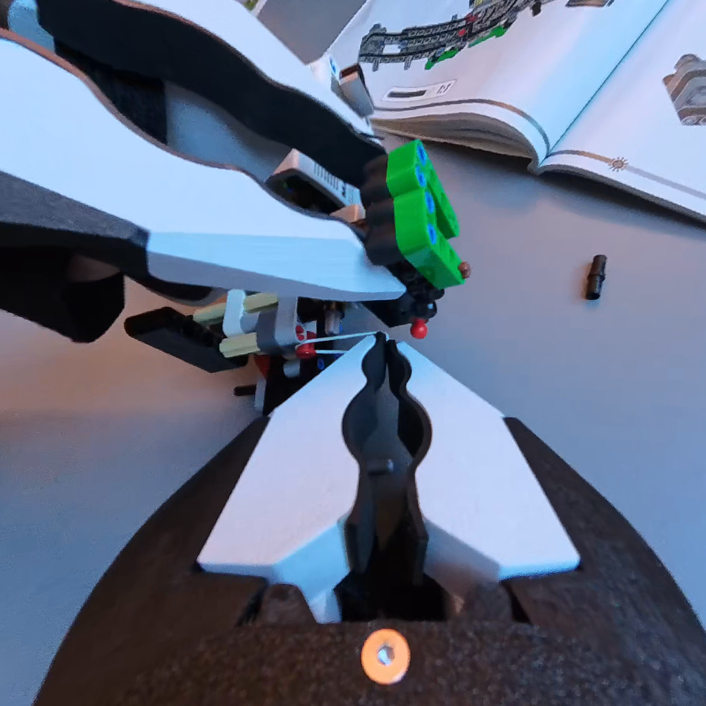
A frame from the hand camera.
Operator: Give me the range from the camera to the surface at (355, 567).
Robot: 7.2 centimetres
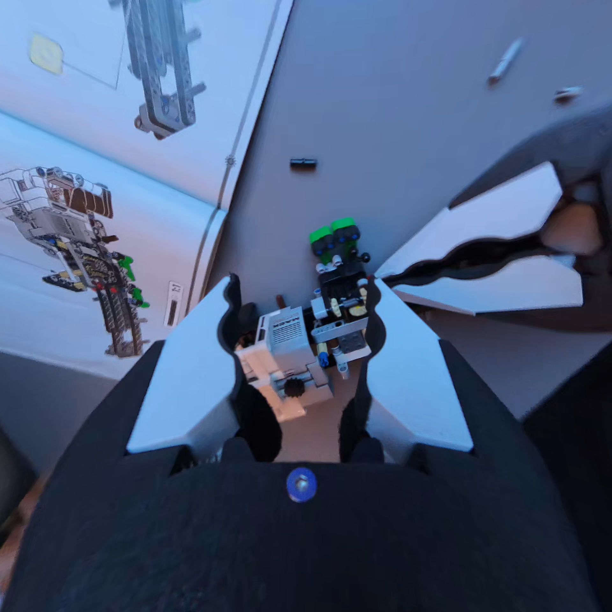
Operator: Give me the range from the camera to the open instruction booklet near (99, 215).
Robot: 14.9 centimetres
